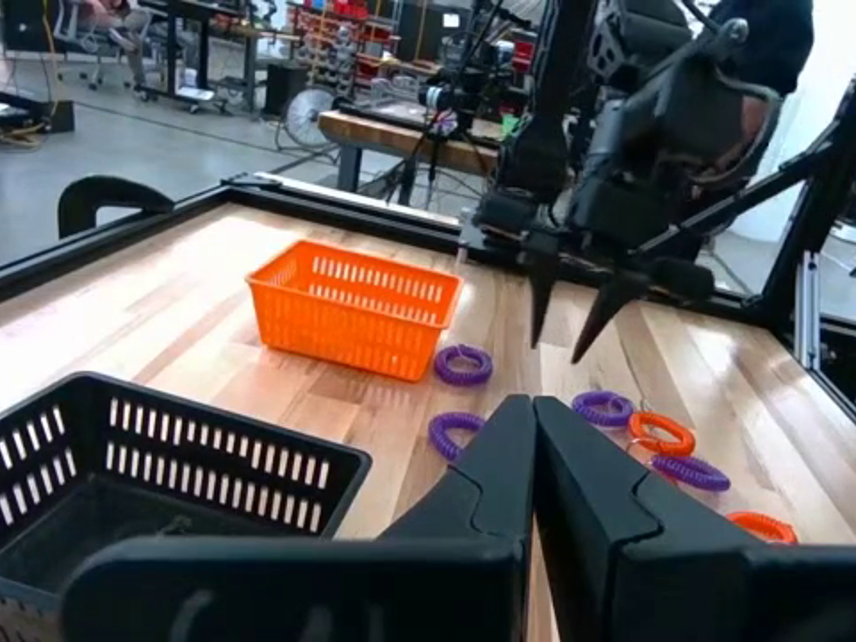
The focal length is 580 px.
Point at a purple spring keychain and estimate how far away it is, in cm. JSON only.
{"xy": [603, 407], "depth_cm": 48.1}
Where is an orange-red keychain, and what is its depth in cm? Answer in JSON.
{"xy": [674, 448], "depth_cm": 41.5}
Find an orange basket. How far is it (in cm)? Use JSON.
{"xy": [353, 309], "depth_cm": 41.8}
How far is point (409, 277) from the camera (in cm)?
51.9
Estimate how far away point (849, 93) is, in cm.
66.1
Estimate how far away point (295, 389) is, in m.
0.407
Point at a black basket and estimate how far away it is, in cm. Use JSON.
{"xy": [113, 462], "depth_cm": 29.3}
